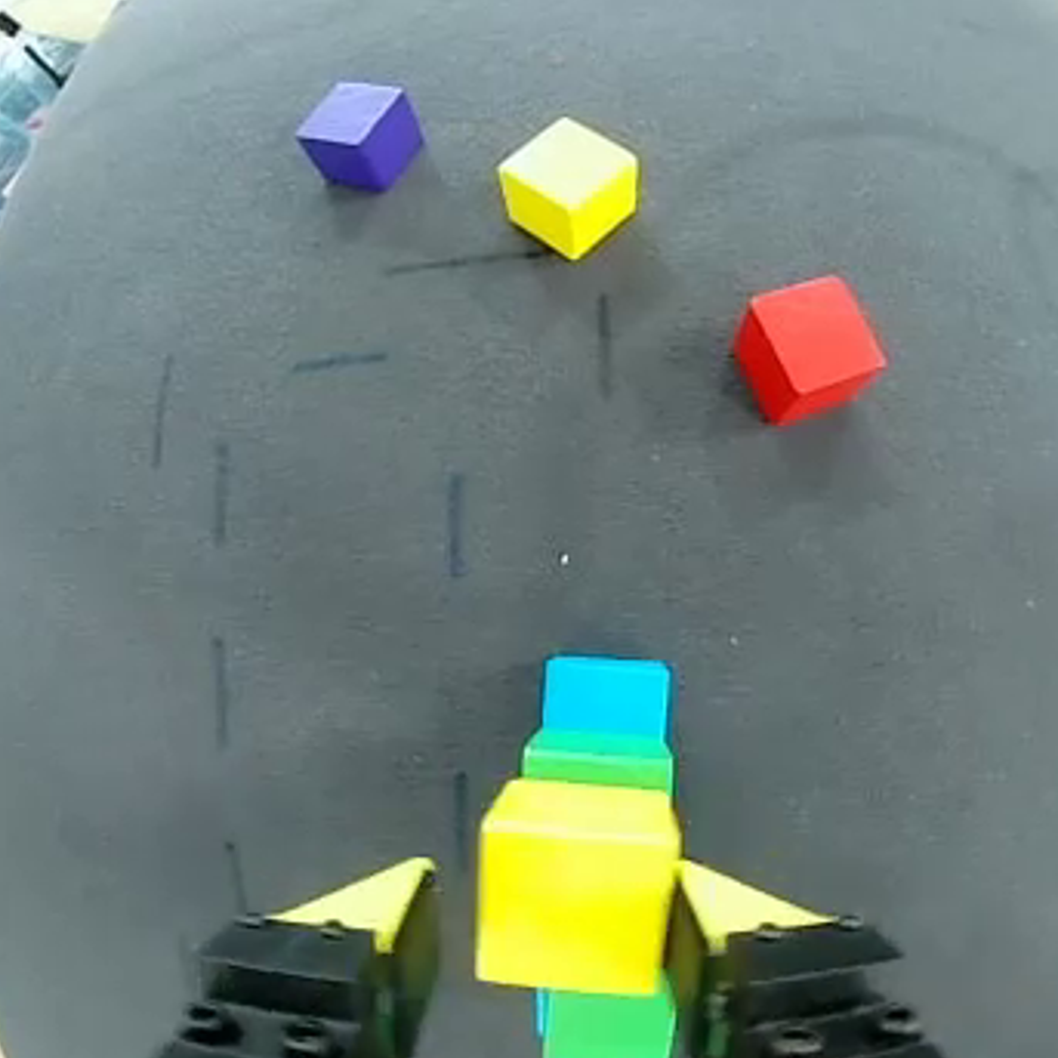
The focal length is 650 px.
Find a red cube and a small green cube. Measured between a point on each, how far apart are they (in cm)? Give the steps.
Red cube: pixel (809, 356), depth ≈ 15.0 cm
Small green cube: pixel (584, 757), depth ≈ 12.6 cm
Gap in the image plane ≈ 11.4 cm
Depth gap = 15.0 − 12.6 = 2.4 cm
Straight-line distance = √(gap in the image plane² + depth gap²) = √(11.4² + 2.4²) = 11.6 cm
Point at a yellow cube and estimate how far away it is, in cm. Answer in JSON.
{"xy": [575, 859], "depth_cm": 9.7}
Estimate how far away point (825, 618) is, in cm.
17.8
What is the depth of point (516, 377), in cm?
18.8
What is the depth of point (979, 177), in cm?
17.1
